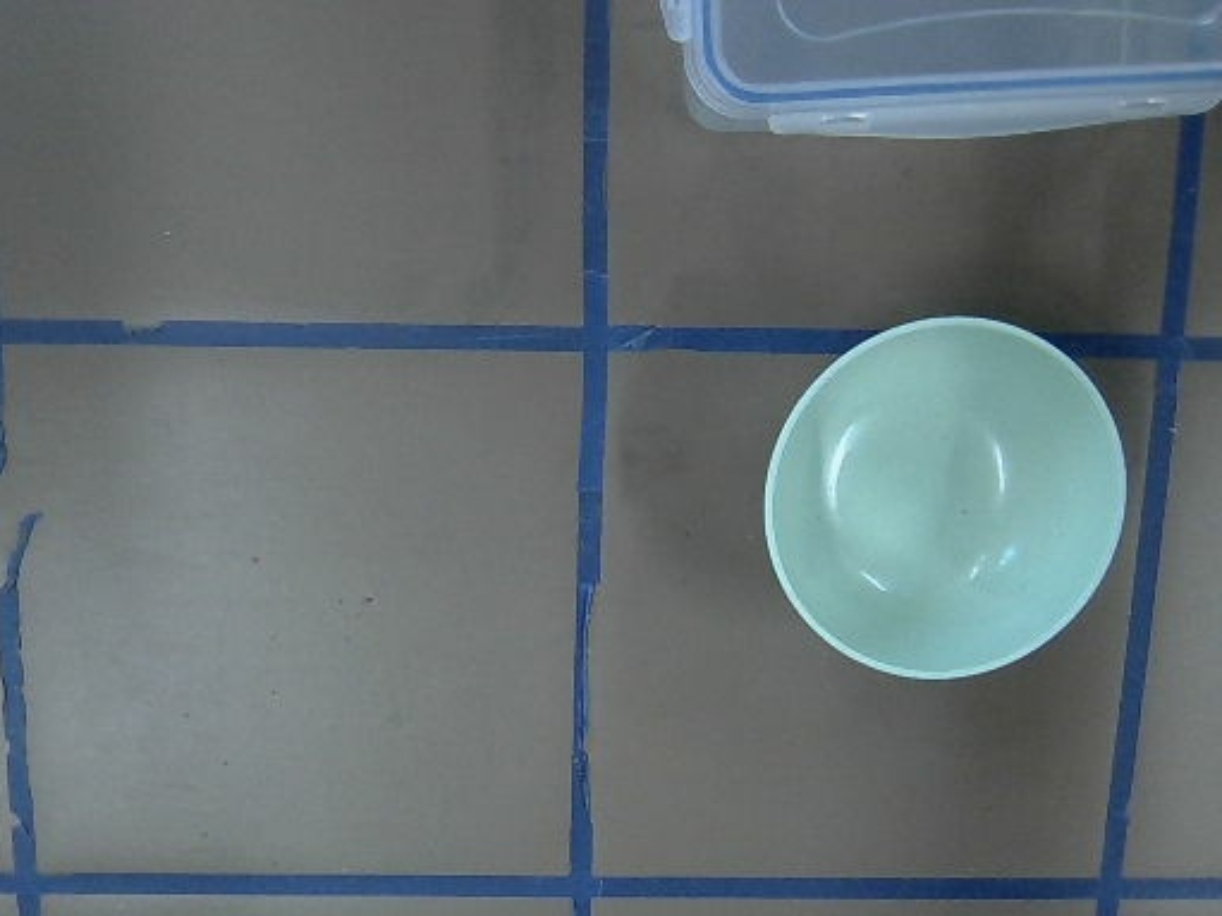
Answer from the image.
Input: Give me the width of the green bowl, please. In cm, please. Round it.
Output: 13 cm.
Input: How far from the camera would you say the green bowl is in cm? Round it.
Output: 46 cm.
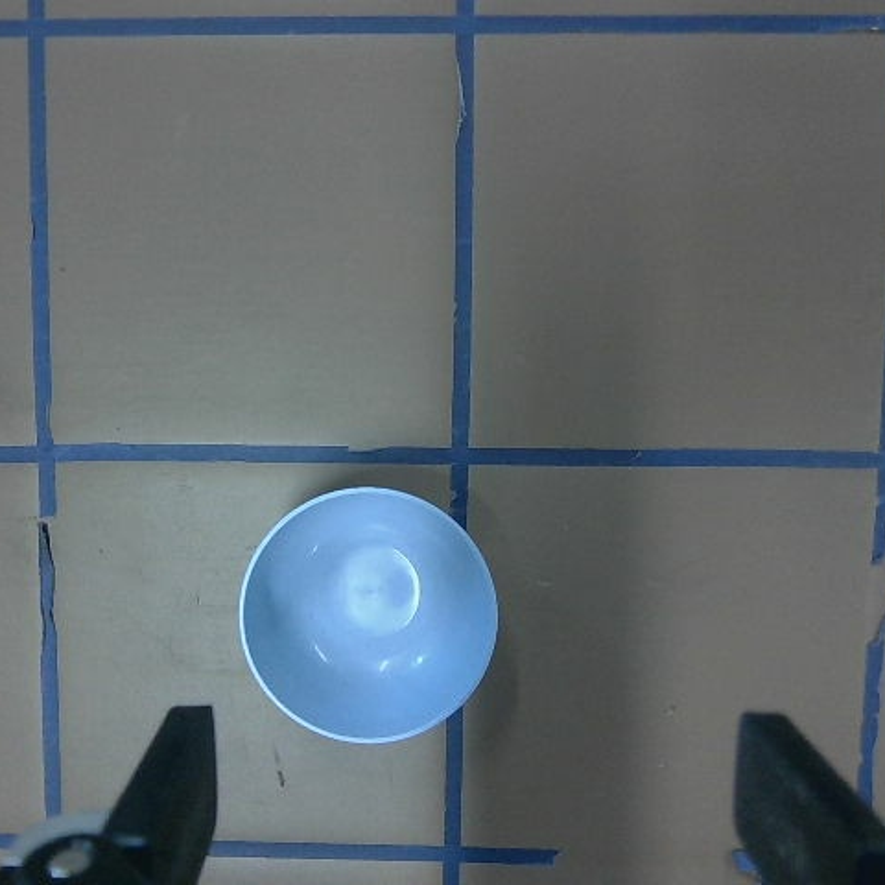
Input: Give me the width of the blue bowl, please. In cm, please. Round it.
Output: 14 cm.
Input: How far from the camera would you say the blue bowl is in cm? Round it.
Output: 50 cm.
